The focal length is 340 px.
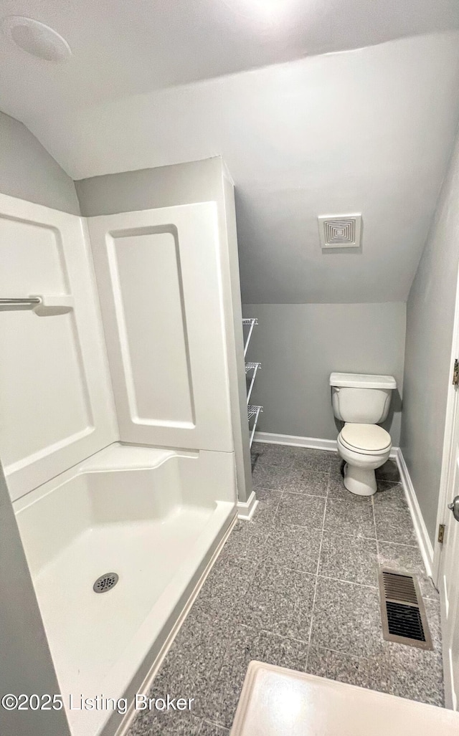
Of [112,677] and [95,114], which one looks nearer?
[112,677]

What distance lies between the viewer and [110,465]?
1984 mm

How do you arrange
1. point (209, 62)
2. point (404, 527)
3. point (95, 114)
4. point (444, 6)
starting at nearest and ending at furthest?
point (444, 6), point (209, 62), point (95, 114), point (404, 527)

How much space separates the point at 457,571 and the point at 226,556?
1081 millimetres

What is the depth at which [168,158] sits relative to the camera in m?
1.64

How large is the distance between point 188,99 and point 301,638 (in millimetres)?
2239

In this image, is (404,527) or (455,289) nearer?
(455,289)

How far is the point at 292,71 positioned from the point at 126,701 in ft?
7.46

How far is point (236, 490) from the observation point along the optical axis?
2061 millimetres

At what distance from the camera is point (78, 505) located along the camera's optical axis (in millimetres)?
1933

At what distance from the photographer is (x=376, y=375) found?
262 centimetres

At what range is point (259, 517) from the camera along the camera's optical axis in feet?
6.92

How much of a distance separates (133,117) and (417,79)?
1.12 meters

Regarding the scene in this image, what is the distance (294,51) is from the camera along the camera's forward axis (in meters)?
1.15

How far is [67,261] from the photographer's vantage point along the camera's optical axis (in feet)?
6.00

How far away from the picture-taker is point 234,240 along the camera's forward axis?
72.0 inches

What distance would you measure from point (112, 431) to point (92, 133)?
1641mm

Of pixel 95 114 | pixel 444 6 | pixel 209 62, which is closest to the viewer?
pixel 444 6

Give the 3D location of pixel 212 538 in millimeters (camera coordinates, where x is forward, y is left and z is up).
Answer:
(1753, 88, -891)

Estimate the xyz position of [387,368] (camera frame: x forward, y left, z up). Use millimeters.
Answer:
(2592, -1221, -6)

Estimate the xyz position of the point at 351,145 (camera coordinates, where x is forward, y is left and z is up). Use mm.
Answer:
(1488, -539, 989)

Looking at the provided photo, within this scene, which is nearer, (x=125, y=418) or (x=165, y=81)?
(x=165, y=81)

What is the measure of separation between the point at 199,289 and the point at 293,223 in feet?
2.29
